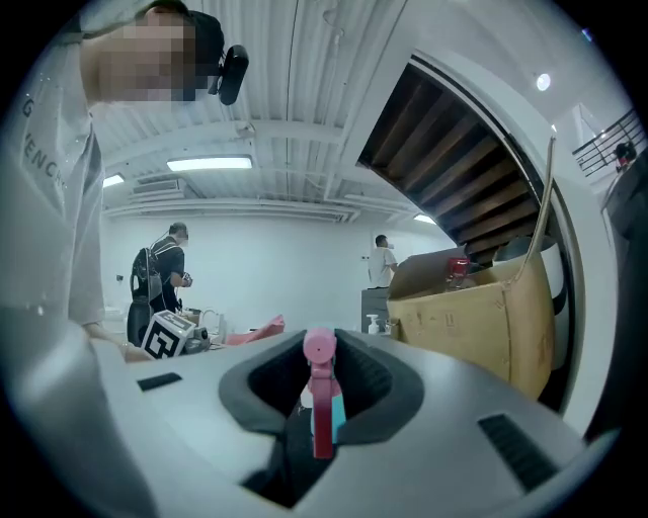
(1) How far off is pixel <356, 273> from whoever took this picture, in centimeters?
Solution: It's 284.7cm away.
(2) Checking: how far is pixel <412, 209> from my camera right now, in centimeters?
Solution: That's 268.1cm.
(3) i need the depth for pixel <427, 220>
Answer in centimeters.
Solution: It's about 282.2cm away.
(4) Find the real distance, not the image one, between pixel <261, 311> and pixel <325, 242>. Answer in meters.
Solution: Estimated: 1.662m.
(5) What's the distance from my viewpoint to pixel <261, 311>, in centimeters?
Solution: It's 236.9cm away.
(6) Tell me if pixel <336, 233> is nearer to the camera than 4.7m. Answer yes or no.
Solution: Yes
